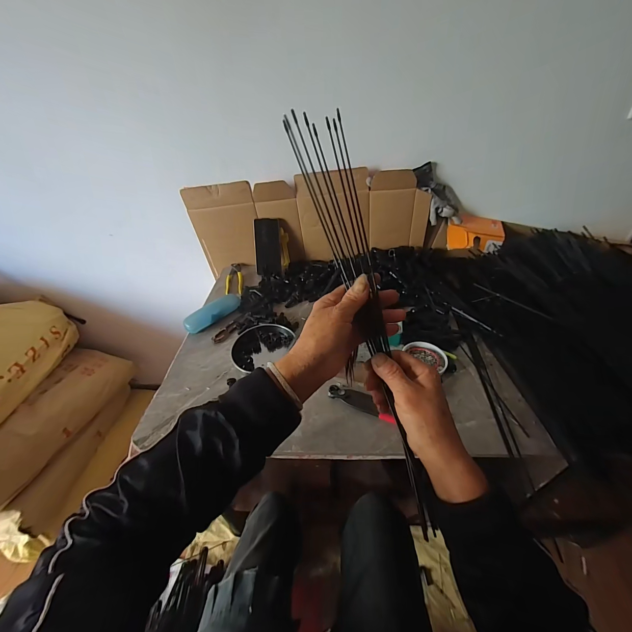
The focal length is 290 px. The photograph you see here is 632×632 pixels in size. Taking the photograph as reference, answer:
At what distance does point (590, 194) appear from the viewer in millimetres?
856

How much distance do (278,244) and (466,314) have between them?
55.5 centimetres

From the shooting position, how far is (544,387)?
1.706ft

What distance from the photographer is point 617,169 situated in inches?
31.56

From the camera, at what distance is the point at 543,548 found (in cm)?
26.4

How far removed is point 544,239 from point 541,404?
0.462 m

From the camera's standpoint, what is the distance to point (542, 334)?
568 millimetres

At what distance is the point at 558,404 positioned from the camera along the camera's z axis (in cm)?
48.7

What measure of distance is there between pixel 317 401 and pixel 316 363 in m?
0.269

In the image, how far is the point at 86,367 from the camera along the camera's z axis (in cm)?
113.7

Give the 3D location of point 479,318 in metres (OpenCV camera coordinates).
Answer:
(0.389, 0.005, 0.682)

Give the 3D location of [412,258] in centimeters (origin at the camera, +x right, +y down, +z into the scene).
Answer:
(28.7, -17.1, 85.6)

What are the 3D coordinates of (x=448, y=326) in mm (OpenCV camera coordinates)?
(315, 25, 679)

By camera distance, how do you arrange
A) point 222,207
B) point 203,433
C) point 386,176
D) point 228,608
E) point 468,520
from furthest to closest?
point 222,207
point 386,176
point 228,608
point 468,520
point 203,433

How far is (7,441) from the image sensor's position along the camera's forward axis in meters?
0.829

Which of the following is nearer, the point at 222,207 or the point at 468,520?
the point at 468,520

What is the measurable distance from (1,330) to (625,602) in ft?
7.131

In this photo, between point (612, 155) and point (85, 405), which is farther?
point (85, 405)

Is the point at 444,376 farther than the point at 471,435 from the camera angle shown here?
Yes

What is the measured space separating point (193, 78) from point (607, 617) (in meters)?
2.191

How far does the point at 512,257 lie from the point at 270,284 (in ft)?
2.110

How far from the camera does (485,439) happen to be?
47.6 centimetres

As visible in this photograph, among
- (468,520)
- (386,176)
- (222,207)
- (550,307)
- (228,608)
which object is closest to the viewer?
(468,520)
